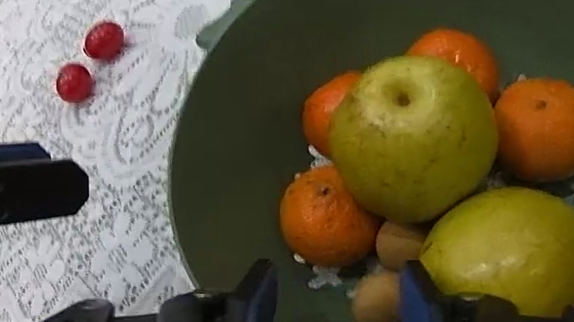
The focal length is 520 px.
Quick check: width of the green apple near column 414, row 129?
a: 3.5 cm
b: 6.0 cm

b

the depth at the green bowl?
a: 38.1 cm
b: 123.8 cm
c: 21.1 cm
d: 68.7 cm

c

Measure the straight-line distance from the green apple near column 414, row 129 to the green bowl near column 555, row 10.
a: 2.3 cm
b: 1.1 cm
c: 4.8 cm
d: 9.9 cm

d

